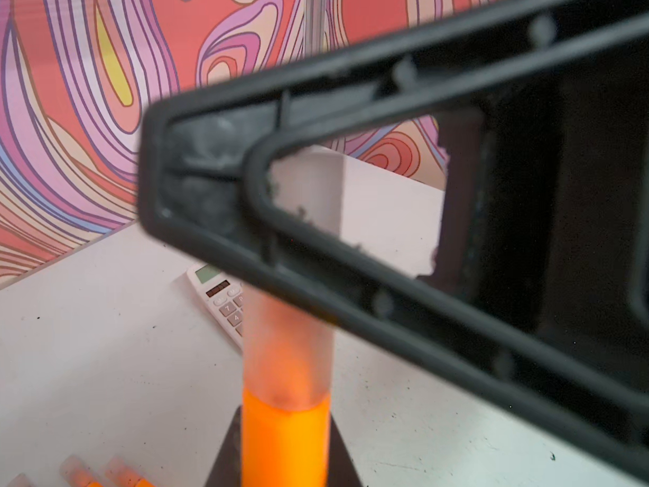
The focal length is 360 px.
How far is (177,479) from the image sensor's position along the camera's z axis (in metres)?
0.319

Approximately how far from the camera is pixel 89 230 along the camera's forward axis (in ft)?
1.868

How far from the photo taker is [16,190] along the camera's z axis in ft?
1.517

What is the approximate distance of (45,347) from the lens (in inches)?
15.72

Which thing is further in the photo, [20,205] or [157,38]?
[157,38]

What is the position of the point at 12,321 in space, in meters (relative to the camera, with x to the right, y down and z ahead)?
(-0.410, 0.097, 0.421)

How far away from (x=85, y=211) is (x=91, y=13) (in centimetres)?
28.5

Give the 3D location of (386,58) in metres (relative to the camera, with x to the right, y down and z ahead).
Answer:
(0.007, -0.022, 0.045)

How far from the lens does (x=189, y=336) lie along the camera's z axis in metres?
0.430

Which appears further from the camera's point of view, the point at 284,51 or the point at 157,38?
the point at 284,51

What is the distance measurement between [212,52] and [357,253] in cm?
71.7

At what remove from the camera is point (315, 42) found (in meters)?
0.816

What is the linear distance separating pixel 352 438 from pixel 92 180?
528 millimetres

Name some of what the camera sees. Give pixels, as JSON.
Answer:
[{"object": "orange pen", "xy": [284, 468]}, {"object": "pale cap", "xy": [287, 348]}]

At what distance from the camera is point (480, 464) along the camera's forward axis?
0.362 meters

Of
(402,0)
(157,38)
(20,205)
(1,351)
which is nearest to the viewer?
(1,351)

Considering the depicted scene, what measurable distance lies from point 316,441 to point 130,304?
1.555 feet

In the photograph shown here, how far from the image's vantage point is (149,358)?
402 millimetres
